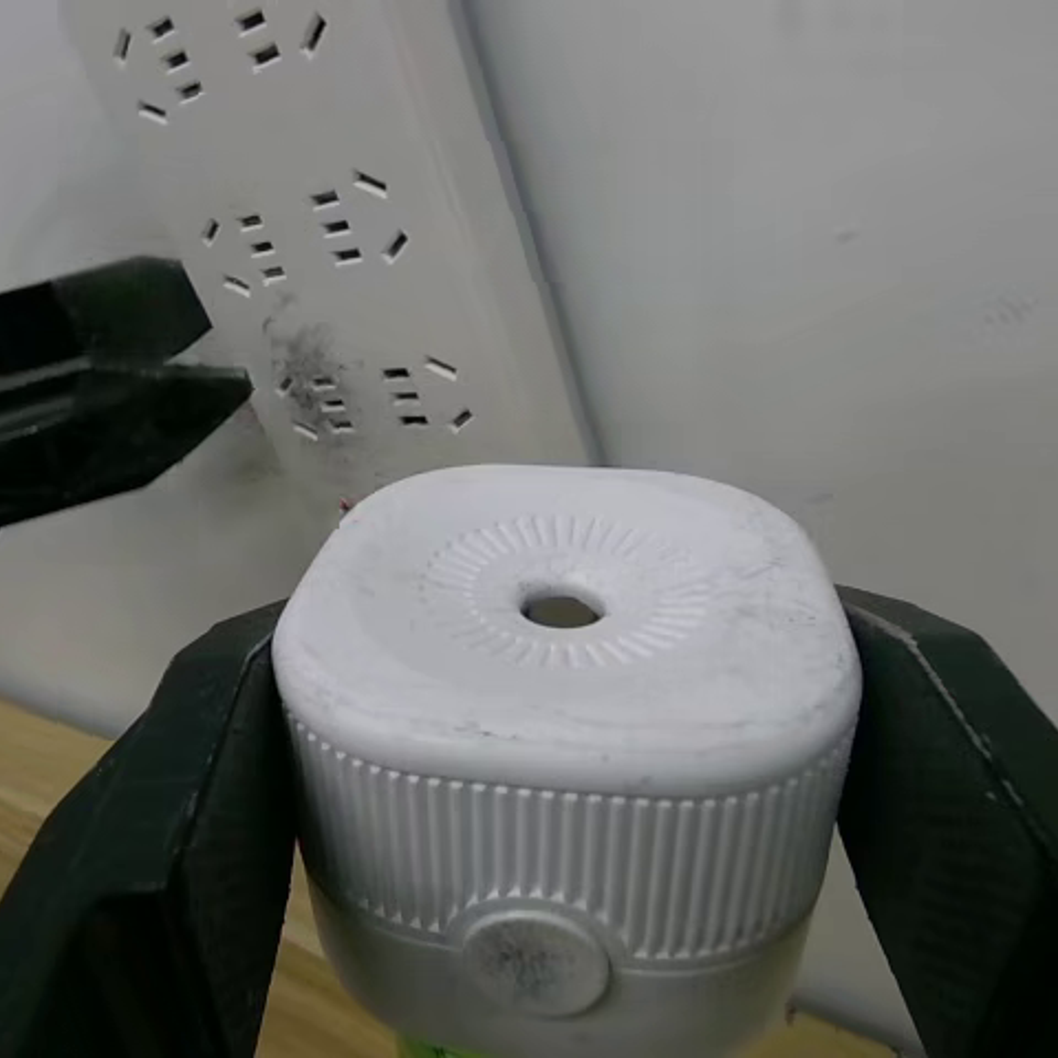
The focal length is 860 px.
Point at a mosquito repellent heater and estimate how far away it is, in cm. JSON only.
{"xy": [571, 728], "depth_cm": 6.8}
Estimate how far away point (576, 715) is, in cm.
6.9
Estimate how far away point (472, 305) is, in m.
0.19
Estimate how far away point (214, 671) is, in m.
0.08
